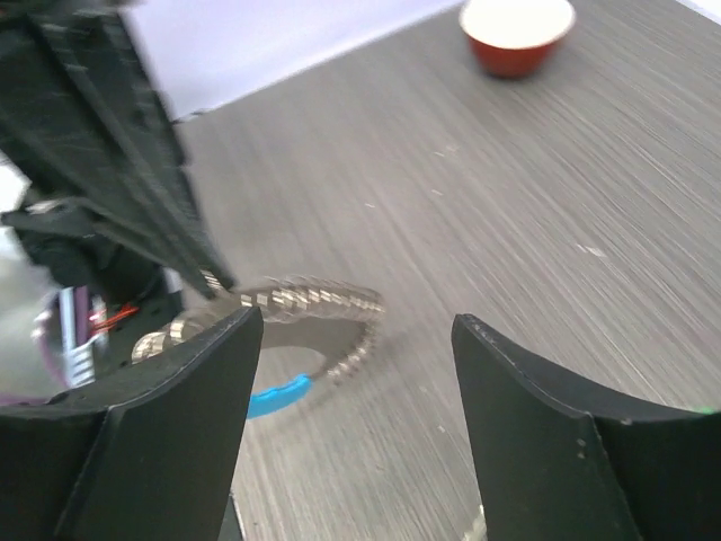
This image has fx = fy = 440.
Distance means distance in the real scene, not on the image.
* **point (95, 358) to point (202, 171) dist:** 25 cm
* **lens-to-point (126, 35) distance:** 17 cm
* **distance between point (506, 161) and point (377, 349):** 25 cm
* **further back: point (95, 358) or point (322, 428):** point (95, 358)
